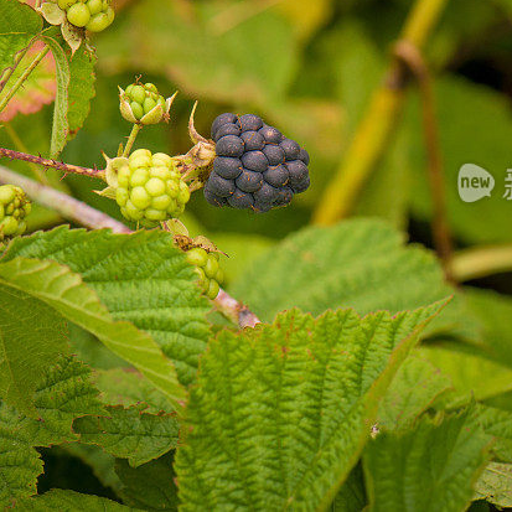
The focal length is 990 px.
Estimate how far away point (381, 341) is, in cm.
16.6
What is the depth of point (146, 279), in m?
0.158
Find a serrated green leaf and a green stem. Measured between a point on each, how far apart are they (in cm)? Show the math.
Serrated green leaf: at (341, 272), depth ≈ 24.1 cm
Green stem: at (5, 177), depth ≈ 18.3 cm
Offset across the image ≈ 7.2 cm
Depth offset = 24.1 - 18.3 = 5.8 cm
Total distance = √(offset across the image² + depth offset²) = √(7.2² + 5.8²) = 9.2 cm
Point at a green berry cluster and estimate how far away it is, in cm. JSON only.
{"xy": [150, 189], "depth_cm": 15.7}
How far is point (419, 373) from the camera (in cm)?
18.7
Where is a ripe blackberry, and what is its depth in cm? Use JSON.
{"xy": [254, 165], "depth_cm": 16.5}
